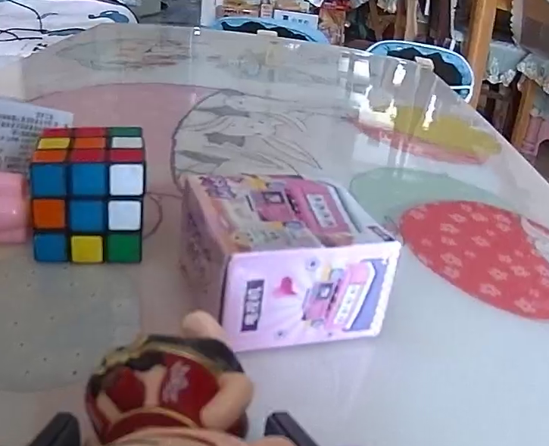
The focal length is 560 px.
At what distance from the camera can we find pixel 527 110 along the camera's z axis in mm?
1909

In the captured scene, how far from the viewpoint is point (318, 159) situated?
39.2 centimetres

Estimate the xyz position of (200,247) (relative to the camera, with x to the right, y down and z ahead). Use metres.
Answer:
(-0.027, 0.009, 0.204)

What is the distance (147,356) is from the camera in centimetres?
11.5

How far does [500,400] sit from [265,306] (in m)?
0.097

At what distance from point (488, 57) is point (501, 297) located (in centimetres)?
184.3

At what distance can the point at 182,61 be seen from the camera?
2.096ft

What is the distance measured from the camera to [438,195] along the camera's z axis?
0.366m

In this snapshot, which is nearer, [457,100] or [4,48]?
[457,100]

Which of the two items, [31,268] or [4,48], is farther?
[4,48]

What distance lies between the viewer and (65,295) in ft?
0.694

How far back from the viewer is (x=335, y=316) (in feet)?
0.658

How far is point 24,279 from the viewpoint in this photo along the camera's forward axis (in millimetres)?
217

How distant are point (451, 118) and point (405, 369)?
431 millimetres

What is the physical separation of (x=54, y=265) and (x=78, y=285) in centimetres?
2.0

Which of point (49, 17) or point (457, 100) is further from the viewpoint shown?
point (49, 17)

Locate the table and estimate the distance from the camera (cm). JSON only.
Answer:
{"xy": [520, 408], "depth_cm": 19.0}

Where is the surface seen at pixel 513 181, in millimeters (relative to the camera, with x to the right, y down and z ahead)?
(194, -38, 427)
